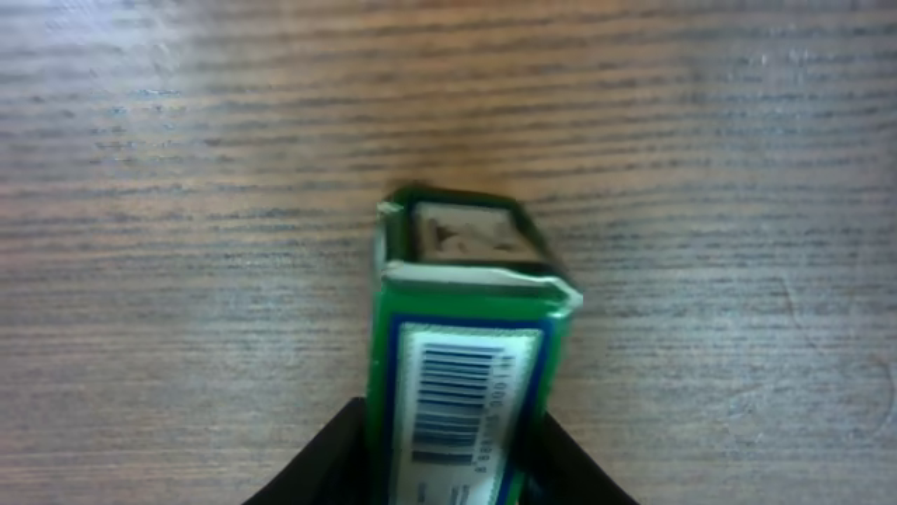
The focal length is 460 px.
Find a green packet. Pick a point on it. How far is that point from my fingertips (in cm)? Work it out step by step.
Where the fingertips would meet: pixel (443, 418), depth ≈ 9.5 cm
Green packet: pixel (478, 299), depth ≈ 6.0 cm
Forward = object depth − fingertip depth = 6.0 − 9.5 = -3.5 cm
Right of the fingertips ≈ 0.5 cm
Down from the fingertips ≈ -2.8 cm
Distance = √(forward² + right² + down²) = √((-3.5)² + 0.5² + (-2.8)²) = 4.5 cm
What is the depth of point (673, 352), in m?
0.099
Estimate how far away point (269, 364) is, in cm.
10.1
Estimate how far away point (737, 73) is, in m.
0.073
